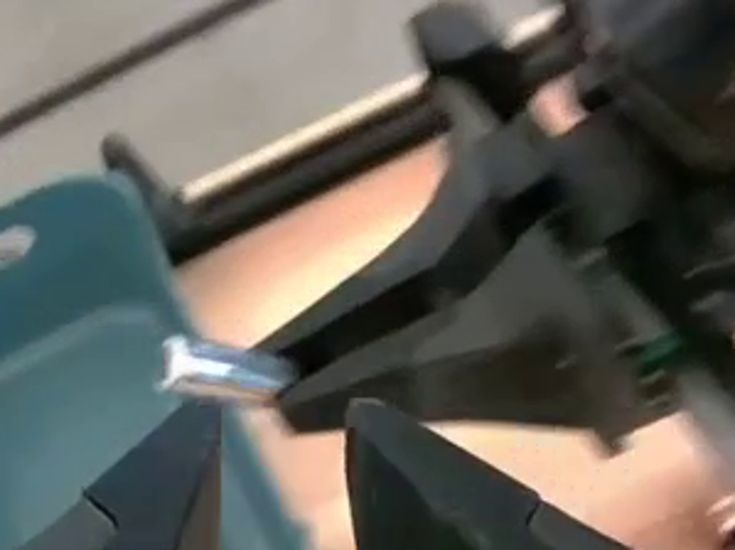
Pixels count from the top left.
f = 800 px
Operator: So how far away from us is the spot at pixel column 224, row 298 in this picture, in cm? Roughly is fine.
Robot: 37 centimeters
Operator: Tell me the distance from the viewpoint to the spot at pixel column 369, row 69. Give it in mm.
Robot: 1737 millimeters
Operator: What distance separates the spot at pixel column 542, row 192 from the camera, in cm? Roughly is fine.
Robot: 21 centimeters
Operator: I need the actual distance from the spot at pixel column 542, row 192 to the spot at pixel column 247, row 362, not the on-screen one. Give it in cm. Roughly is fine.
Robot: 8 centimeters
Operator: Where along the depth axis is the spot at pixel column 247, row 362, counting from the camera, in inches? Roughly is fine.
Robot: 8 inches
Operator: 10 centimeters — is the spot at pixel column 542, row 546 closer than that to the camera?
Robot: Yes
